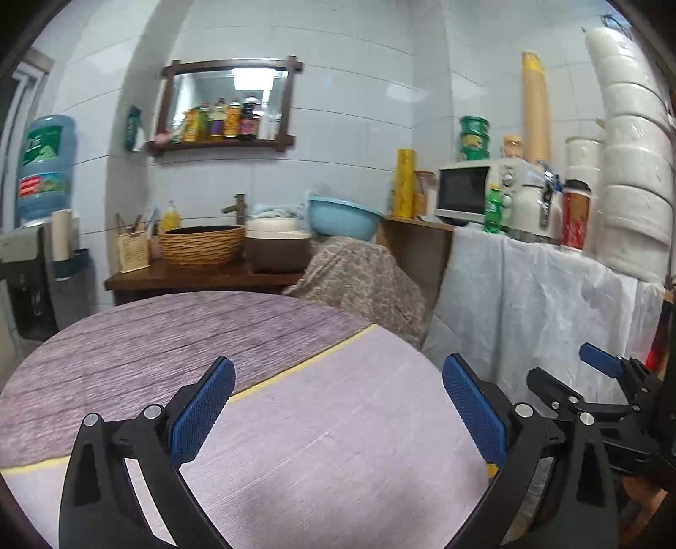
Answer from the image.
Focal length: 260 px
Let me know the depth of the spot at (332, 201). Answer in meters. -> 0.97 m.
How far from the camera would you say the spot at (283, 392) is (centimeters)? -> 32 cm.
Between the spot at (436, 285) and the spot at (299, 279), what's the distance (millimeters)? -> 708 mm.
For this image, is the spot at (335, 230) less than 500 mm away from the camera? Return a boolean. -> False
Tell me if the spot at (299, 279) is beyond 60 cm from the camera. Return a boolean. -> True
